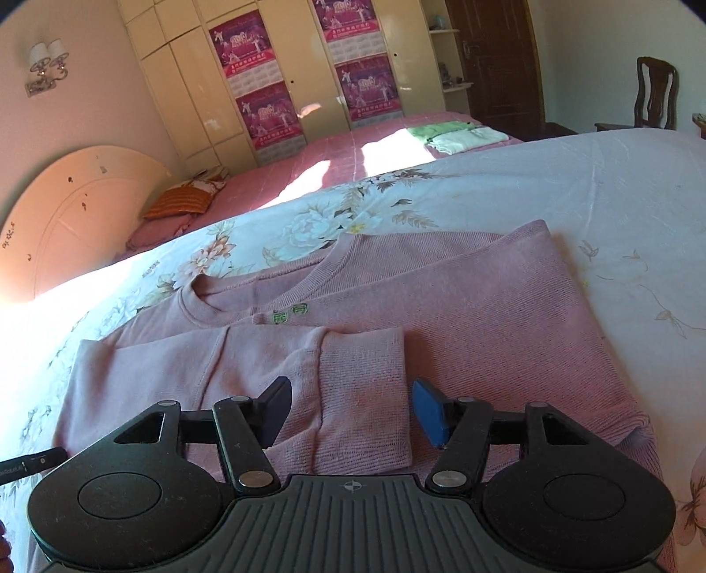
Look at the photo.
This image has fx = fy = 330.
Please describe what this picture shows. A partly folded pink long-sleeved garment lies in front of a black two-fingered gripper, with a curved headboard, cream cabinets and a dark wooden chair in the background.
Based on this photo, what's the distance between the pink cover at (344, 154) and the striped pillow at (181, 203)? Approximately 35.5 inches.
Out of the sweater at (463, 300) and the rounded headboard at (80, 212), which is closer in? The nearer one is the sweater.
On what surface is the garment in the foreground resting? A pale, floral-patterned sheet.
